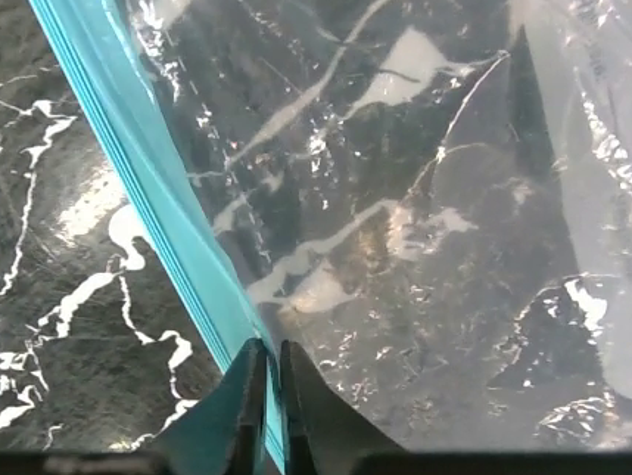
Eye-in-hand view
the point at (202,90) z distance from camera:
0.137 m
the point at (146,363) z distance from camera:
0.165 m
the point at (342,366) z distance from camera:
0.173 m
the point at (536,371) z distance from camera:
0.180 m
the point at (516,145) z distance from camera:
0.151 m
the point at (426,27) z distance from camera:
0.138 m
